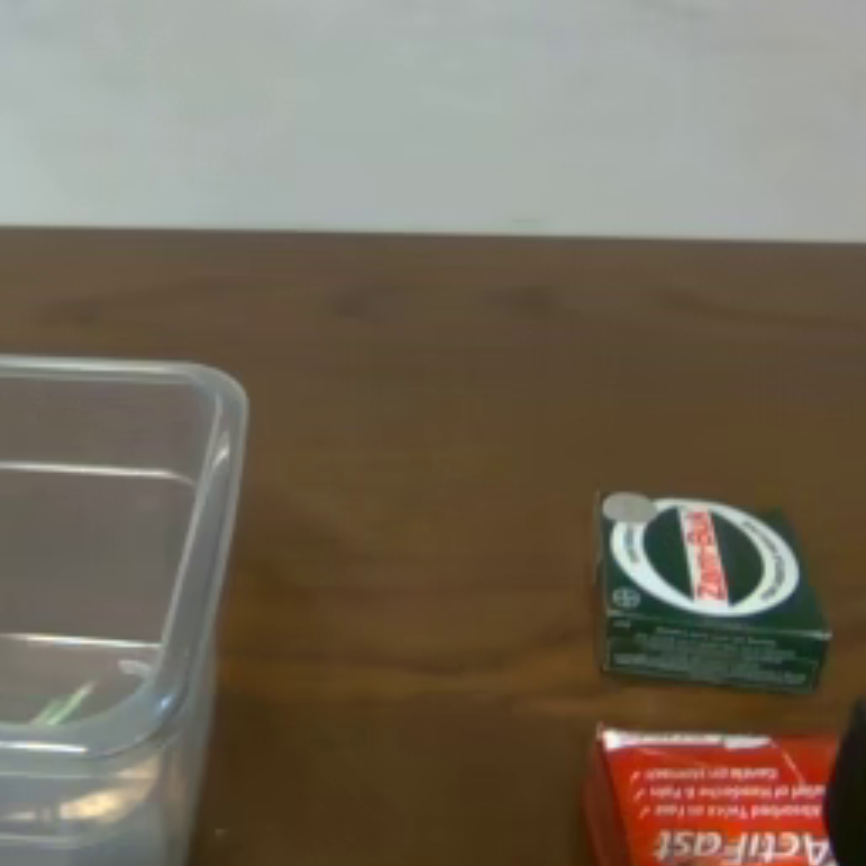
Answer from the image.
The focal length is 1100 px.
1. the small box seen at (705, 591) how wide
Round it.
Around 6 cm across.
